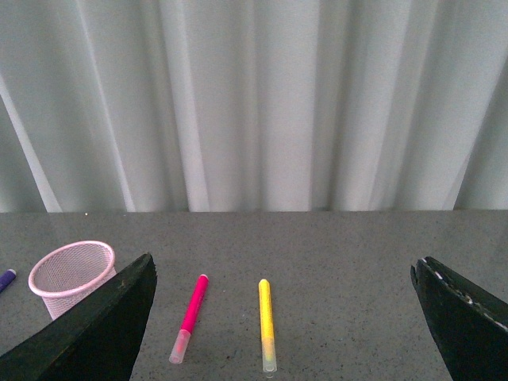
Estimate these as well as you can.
<question>Looking at the image, does the pink pen at (191, 315) sit to the right of the end effector?</question>
<answer>No.</answer>
<question>Looking at this wrist-camera photo, should the end effector go up or down to be pointed right at the pink pen at (191, 315)?</question>
<answer>Down.</answer>
